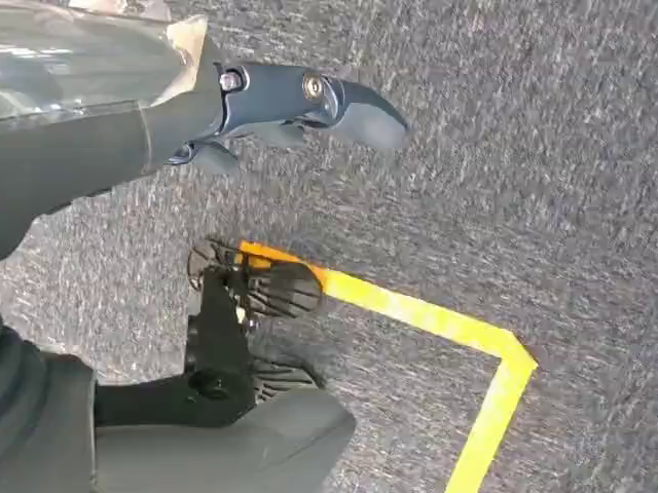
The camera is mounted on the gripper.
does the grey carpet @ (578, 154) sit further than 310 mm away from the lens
Yes
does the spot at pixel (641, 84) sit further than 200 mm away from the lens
Yes
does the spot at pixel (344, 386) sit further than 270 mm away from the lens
Yes
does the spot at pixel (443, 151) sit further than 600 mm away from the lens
No
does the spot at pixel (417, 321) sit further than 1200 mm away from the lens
No
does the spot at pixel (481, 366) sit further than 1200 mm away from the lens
No
